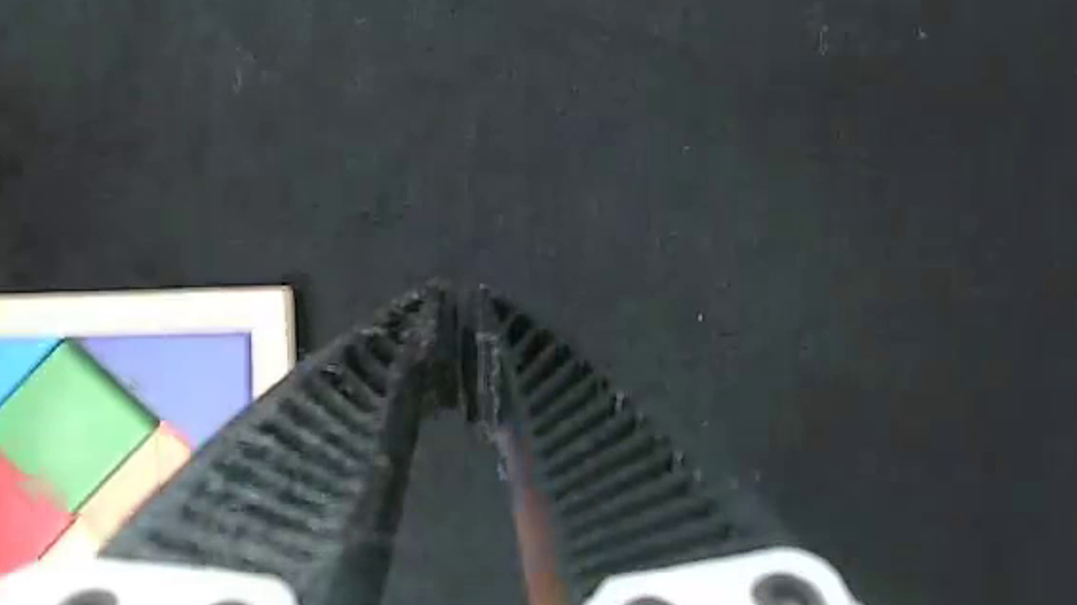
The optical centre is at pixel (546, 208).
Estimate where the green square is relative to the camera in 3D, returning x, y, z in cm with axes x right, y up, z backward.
[-13.4, -6.2, -24.4]
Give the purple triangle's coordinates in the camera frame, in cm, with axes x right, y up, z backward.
[-10.2, -4.8, -24.6]
